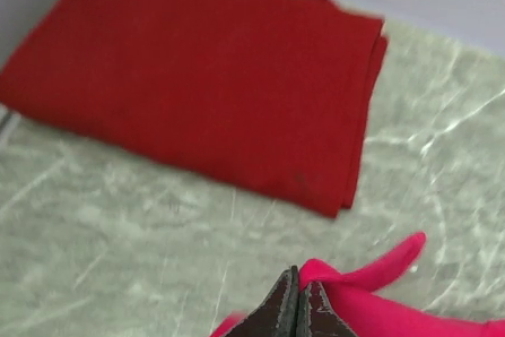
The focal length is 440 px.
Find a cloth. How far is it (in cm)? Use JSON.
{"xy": [235, 83], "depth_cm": 35.5}
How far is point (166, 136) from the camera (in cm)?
32.6
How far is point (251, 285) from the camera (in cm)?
31.9
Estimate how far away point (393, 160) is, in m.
0.390
